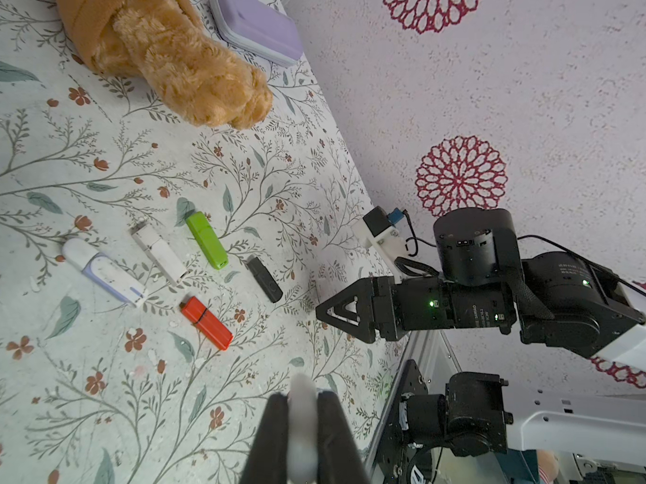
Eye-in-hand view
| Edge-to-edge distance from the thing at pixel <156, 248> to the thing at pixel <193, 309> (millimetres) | 16 |
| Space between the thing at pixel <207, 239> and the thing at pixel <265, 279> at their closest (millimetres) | 36 |
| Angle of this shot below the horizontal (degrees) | 33 |
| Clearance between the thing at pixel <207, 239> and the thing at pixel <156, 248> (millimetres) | 32 |
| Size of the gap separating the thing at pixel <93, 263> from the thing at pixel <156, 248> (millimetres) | 24 |
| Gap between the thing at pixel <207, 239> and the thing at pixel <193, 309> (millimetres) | 43 |
